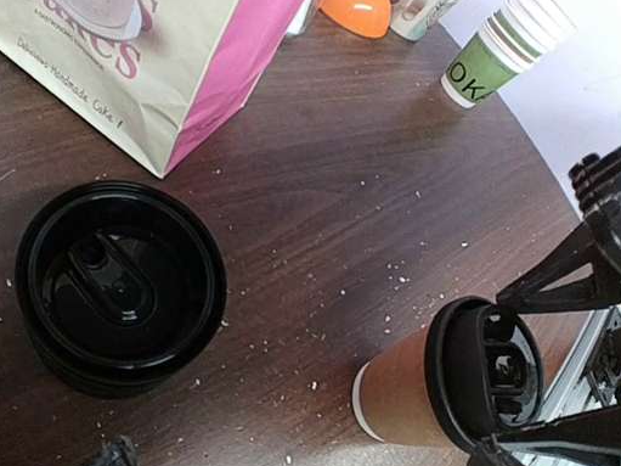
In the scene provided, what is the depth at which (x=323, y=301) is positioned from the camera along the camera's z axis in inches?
10.99

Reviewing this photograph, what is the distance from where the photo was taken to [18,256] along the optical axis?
0.426ft

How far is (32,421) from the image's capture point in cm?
16.0

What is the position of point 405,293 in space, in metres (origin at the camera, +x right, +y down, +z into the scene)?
(0.076, 0.048, 0.319)

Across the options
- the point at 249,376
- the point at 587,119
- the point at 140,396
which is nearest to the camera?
the point at 140,396

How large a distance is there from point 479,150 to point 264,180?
33.0cm

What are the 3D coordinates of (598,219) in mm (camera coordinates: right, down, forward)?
(82, -5, 97)

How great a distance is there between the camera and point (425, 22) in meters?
0.53

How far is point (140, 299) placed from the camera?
16.5 cm

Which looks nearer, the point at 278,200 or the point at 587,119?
the point at 278,200

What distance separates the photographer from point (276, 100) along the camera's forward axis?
13.94 inches

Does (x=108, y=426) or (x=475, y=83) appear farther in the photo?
(x=475, y=83)

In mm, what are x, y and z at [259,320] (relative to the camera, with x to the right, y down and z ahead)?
(-32, 55, 250)

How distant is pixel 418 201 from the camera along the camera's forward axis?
1.253ft

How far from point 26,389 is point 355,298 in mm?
224

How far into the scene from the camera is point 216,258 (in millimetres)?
177

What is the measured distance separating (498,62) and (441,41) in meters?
0.21

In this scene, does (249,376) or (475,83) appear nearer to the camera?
(249,376)

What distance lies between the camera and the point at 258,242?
0.906 feet

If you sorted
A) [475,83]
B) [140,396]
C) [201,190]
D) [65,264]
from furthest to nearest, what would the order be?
[475,83], [201,190], [140,396], [65,264]

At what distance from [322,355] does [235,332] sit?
6.1cm

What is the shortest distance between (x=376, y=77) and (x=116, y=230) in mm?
377

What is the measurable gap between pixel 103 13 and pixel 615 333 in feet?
2.15
